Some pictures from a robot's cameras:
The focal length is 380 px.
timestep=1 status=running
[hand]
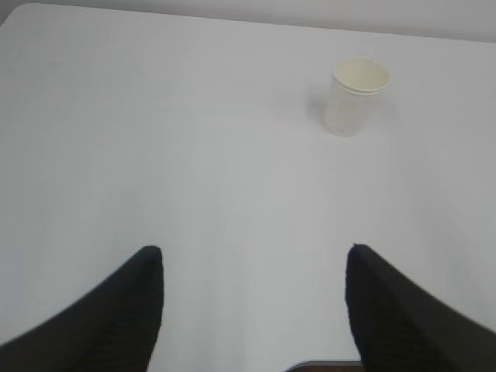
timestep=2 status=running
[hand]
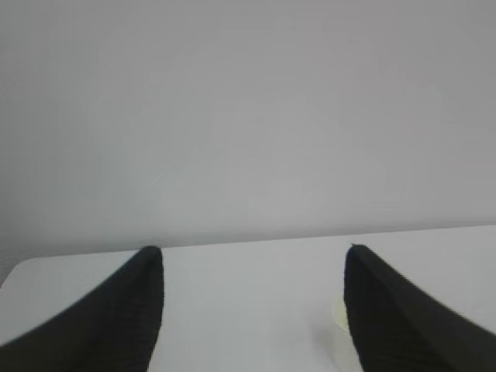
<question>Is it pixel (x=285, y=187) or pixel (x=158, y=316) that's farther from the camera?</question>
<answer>Pixel (x=285, y=187).</answer>
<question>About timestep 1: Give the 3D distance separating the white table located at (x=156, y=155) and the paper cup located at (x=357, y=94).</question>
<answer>0.254 meters.</answer>
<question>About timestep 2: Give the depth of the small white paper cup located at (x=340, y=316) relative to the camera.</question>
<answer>0.470 meters.</answer>
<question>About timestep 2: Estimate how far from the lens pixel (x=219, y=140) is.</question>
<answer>0.635 meters.</answer>
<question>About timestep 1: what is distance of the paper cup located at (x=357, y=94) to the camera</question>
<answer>0.459 meters.</answer>
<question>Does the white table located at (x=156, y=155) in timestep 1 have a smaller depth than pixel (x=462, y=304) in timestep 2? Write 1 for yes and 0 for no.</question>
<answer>1</answer>
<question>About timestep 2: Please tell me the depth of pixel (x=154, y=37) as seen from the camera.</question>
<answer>0.535 meters.</answer>
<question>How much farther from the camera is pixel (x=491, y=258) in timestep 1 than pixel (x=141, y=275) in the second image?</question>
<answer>0.321 meters.</answer>
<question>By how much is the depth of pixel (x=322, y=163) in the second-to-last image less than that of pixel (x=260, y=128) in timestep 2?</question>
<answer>0.138 meters.</answer>
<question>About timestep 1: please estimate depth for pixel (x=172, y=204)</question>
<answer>0.425 meters.</answer>
